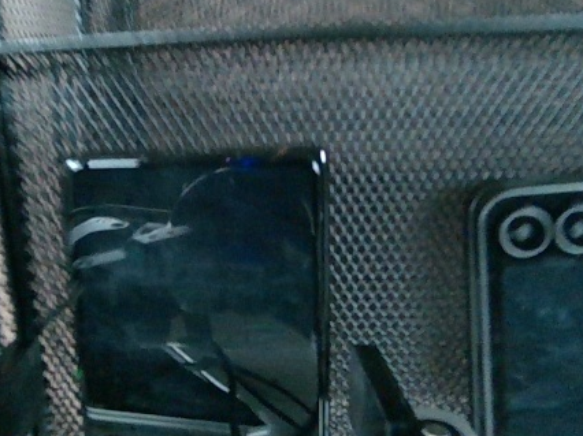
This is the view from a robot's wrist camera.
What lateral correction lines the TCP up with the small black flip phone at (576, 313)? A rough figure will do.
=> Looks like 10 centimeters to the right.
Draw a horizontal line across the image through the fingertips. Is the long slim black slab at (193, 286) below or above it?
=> The long slim black slab at (193, 286) appears above the fingertips in the image.
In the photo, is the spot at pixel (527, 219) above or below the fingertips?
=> The spot at pixel (527, 219) appears above the fingertips in the photo.
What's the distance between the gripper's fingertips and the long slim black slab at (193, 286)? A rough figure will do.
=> That's about 3 centimeters.
